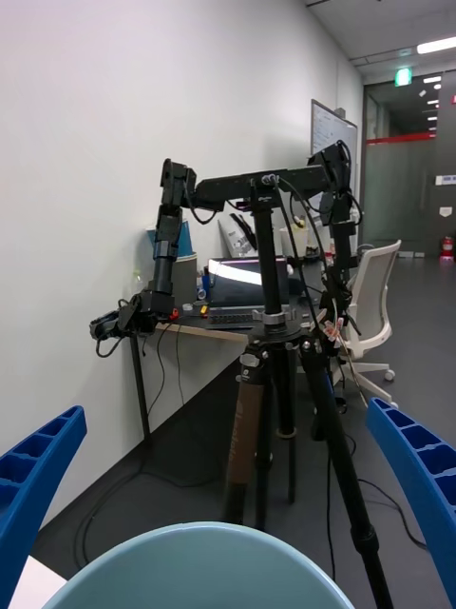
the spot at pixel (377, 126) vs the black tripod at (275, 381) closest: black tripod at (275, 381)
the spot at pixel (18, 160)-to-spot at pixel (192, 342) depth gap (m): 0.95
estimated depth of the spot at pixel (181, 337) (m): 2.04
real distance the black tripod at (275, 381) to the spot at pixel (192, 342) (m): 1.45
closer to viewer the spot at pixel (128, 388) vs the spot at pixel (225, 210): spot at pixel (128, 388)
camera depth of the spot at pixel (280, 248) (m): 2.65
